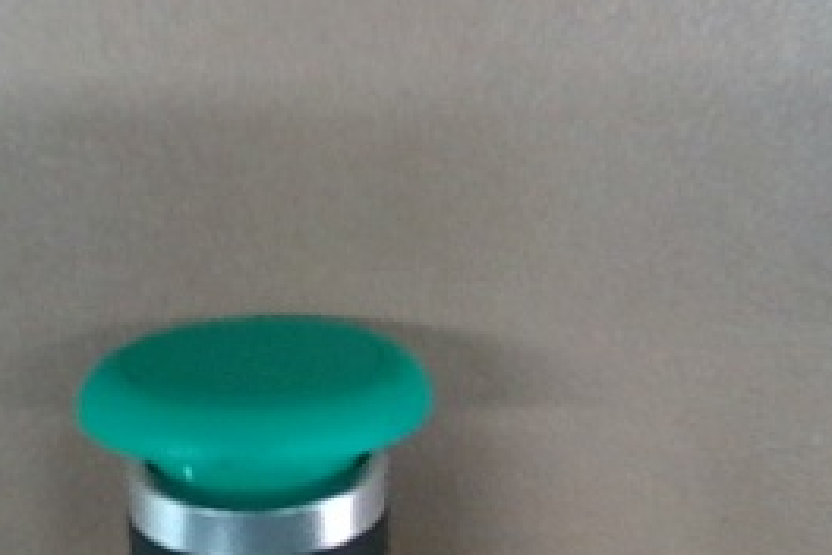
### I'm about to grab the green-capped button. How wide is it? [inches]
1.5 inches.

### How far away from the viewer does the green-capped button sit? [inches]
5.1 inches.

